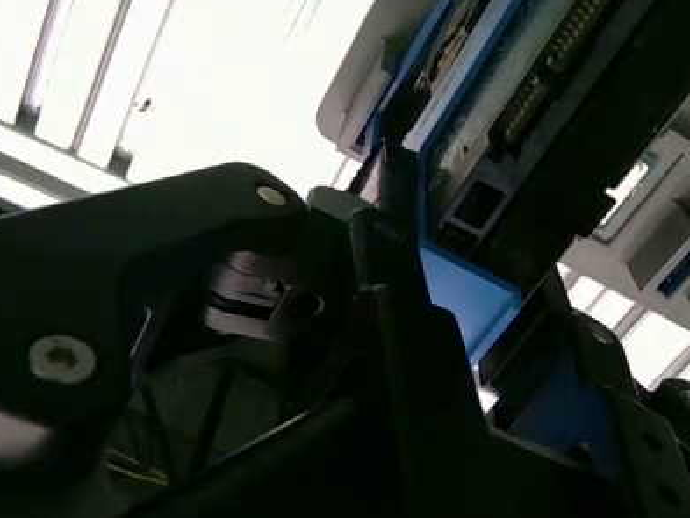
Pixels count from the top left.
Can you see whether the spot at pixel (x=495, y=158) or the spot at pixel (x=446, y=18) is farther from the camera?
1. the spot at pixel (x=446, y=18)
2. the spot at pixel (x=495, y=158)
1
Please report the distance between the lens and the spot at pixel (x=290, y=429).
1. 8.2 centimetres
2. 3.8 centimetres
1
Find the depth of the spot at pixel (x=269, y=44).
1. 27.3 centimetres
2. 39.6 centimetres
1
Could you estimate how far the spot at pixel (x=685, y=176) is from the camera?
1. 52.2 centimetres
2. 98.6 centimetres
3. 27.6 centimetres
3
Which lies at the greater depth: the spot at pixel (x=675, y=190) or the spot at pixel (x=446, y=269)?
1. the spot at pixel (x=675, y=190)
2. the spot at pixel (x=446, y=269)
1
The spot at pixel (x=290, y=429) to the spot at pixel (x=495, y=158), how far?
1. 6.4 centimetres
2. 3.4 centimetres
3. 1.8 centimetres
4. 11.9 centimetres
1
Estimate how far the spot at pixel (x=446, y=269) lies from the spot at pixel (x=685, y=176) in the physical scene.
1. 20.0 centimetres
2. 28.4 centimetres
1
